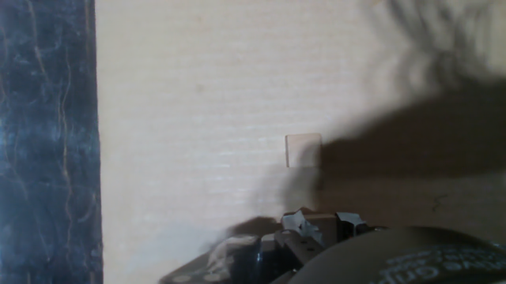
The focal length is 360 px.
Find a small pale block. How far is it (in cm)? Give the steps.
Location: (303, 144)
Endpoints: (285, 150), (319, 150)
Span in pixels = 319 - 285 = 34 px
True span ≈ 2.1 cm
Distance = focal length * true span / span in pixels = 360 * 2.1 / 34 = 22.2 cm
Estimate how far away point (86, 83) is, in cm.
24.5
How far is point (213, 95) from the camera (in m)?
0.228
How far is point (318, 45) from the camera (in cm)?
22.9
